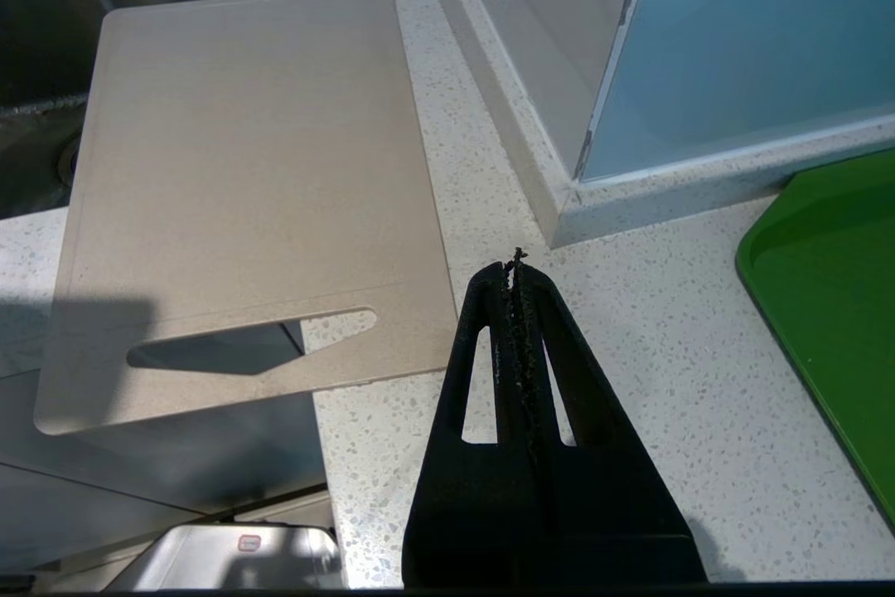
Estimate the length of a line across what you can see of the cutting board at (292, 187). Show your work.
True size ≈ 24.8 cm
Opposite edges: (66, 226), (426, 165)
Size in the image = √((426 − 66)² + (226 − 165)²) = 365 px
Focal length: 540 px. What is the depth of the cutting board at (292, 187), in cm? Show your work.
Depth = focal length × true size / size in the image = 540 × 24.8 / 365 = 36.7 cm
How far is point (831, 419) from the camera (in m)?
0.307
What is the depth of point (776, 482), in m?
0.297
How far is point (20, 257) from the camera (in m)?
0.356
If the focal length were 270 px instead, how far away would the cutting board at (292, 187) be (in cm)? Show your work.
Depth = focal length × true size / size in the image = 270 × 24.8 / 365 = 18.3 cm
